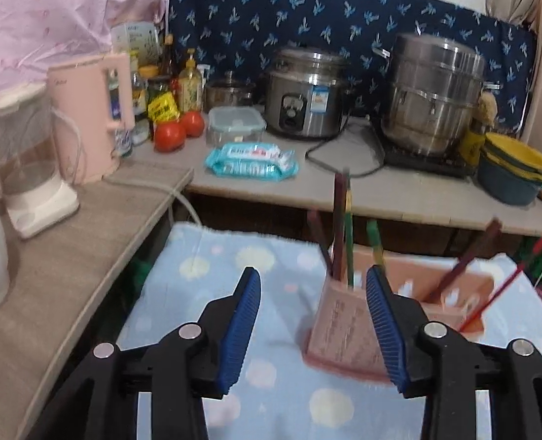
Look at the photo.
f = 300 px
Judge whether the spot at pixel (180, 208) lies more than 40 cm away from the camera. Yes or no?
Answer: Yes
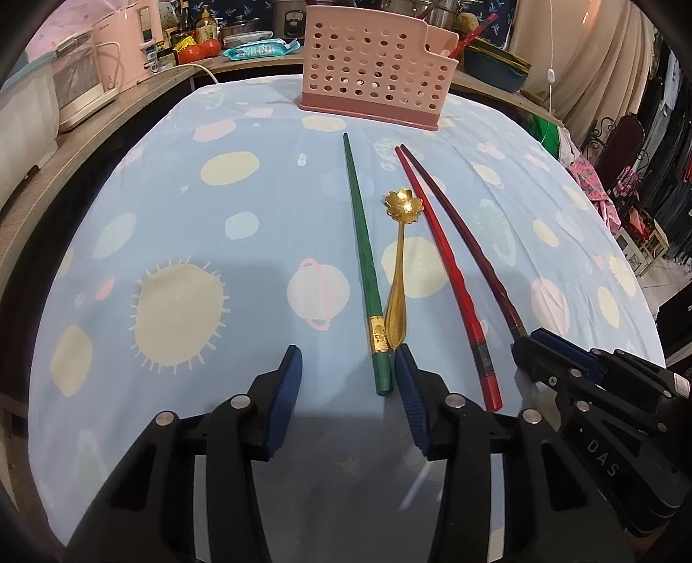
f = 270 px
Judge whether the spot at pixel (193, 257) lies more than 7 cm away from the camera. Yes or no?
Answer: Yes
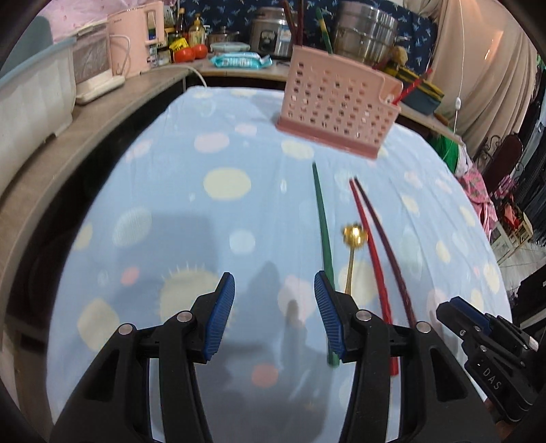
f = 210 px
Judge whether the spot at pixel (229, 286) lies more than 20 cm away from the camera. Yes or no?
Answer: No
